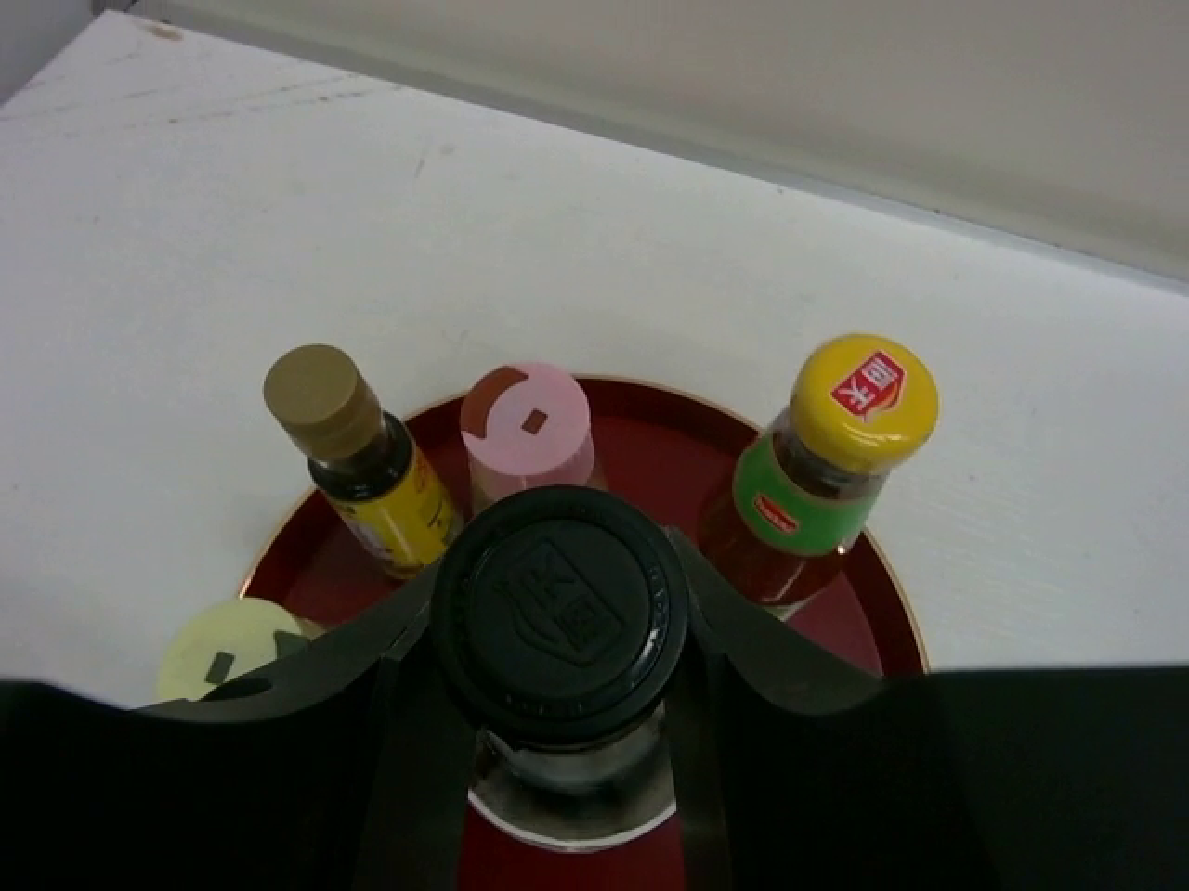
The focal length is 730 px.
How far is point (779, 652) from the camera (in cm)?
8.3
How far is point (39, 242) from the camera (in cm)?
43.6
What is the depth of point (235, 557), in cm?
35.0
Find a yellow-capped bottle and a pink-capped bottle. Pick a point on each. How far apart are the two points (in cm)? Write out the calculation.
Yellow-capped bottle: at (783, 520), depth ≈ 20.5 cm
Pink-capped bottle: at (526, 413), depth ≈ 26.0 cm
Offset in the image plane ≈ 8.4 cm
Depth offset = 26.0 - 20.5 = 5.5 cm
Straight-line distance = √(offset in the image plane² + depth offset²) = √(8.4² + 5.5²) = 10.0 cm
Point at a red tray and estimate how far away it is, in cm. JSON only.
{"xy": [666, 444], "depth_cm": 37.4}
